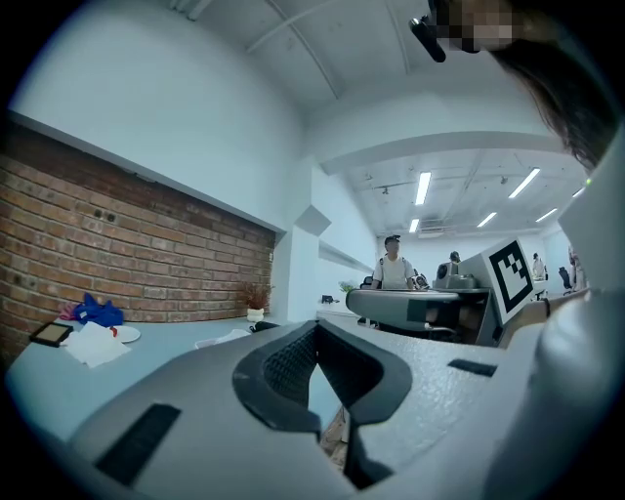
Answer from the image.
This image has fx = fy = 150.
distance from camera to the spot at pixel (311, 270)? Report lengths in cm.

133.4 centimetres.

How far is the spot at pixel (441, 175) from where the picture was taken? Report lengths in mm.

2421 millimetres.

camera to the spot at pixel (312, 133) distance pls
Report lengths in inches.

58.1 inches.

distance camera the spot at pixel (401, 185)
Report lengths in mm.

2930 millimetres.

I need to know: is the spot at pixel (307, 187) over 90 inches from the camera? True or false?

False.

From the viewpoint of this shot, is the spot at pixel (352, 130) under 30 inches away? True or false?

False.

